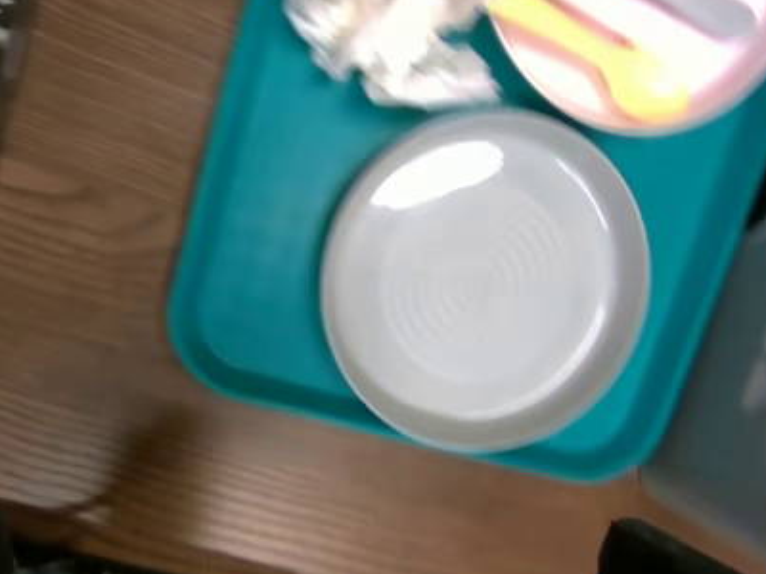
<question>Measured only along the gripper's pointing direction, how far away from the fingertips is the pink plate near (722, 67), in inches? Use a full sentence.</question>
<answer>Only counting the approach direction, the pink plate near (722, 67) is forward of the fingertip plane by 11.7 in.</answer>
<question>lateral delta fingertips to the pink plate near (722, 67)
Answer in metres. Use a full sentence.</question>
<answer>The left/right gap between the gripper fingers and the pink plate near (722, 67) measures 0.230 m to the right.</answer>
